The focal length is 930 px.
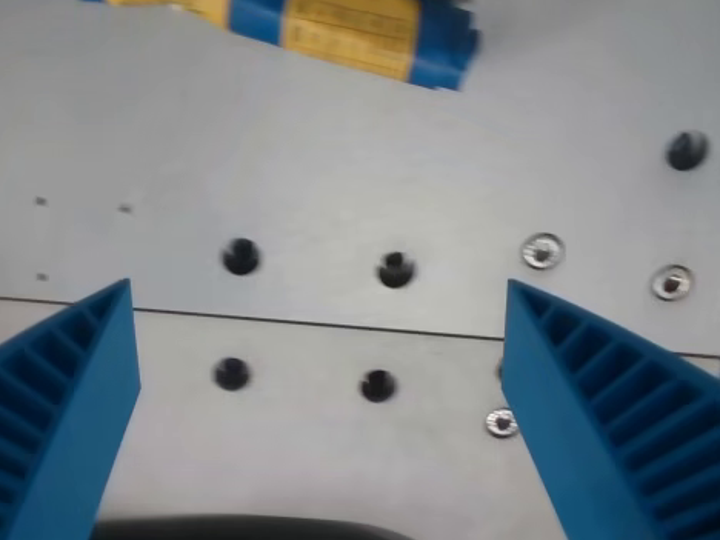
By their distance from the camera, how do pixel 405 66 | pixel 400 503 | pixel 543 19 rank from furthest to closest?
pixel 400 503 → pixel 543 19 → pixel 405 66

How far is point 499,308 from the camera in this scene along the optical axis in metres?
0.44

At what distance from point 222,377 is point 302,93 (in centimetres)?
14.4

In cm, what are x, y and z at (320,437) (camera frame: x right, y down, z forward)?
(-2.0, 8.4, 46.2)

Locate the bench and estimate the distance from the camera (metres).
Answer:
(337, 143), 0.401 metres

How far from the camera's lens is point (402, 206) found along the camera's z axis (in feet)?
1.36

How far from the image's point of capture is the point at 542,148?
40.7cm

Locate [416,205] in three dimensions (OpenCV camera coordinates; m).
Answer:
(0.025, -0.029, 0.414)

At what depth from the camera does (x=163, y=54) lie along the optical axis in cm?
38.3

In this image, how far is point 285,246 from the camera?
0.42 m

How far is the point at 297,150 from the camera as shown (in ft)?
1.32

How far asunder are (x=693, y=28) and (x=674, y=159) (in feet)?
0.18

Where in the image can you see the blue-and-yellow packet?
(282, 2)

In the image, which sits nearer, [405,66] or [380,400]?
[405,66]

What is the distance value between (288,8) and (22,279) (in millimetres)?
179

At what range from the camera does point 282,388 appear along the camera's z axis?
44.9 cm

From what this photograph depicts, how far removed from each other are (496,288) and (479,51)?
10.9cm

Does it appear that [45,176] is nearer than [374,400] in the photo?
Yes

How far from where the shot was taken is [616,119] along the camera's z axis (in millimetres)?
403
